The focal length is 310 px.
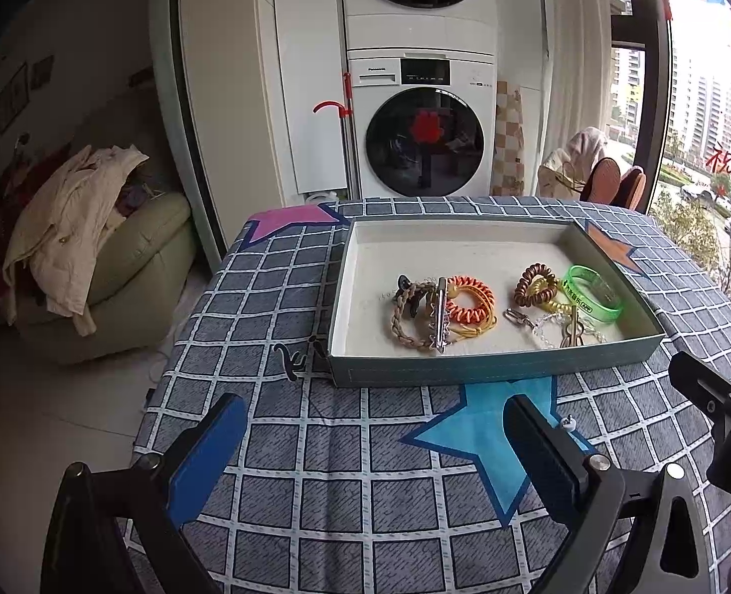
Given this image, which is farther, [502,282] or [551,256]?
[551,256]

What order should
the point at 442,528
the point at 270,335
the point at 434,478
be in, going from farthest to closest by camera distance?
the point at 270,335
the point at 434,478
the point at 442,528

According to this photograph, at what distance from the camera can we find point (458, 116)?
3.504ft

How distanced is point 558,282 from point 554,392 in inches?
5.27

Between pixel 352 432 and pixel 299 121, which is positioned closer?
pixel 352 432

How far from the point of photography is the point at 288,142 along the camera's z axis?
112.0cm

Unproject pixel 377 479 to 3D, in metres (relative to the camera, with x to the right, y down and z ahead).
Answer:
(0.007, 0.110, 0.163)

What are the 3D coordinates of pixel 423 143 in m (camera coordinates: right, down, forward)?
(0.233, -0.629, 1.143)

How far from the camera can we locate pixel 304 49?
0.90m

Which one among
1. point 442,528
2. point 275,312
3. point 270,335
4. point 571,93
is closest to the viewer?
point 442,528

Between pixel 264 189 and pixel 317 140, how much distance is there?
1.214 ft

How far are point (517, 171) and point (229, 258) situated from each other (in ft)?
4.52

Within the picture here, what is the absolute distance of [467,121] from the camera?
1.08m

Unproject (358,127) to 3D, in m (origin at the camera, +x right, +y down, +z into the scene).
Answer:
(-0.030, -0.676, 1.101)

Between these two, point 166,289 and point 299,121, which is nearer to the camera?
point 166,289

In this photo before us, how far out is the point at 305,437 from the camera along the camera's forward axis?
18.9 cm

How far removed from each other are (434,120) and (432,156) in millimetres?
159

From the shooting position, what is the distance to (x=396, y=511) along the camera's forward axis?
146mm

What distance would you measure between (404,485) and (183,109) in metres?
1.13

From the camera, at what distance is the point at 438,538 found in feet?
0.43

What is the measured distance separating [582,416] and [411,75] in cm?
122.9

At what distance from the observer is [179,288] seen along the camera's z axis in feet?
3.10

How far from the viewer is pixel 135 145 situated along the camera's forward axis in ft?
2.73
